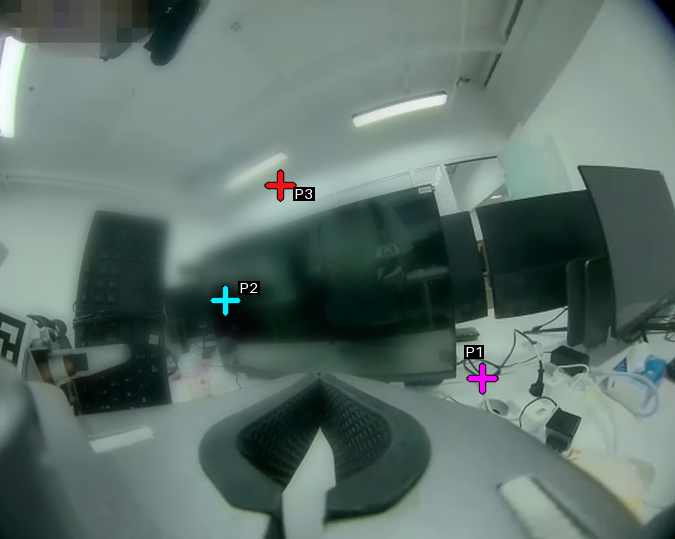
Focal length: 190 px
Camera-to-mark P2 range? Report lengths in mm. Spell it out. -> Four hundred fifty-nine millimetres
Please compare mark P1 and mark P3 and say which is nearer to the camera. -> Mark P1
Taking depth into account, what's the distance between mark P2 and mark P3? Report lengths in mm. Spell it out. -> Three thousand three hundred ninety-nine millimetres
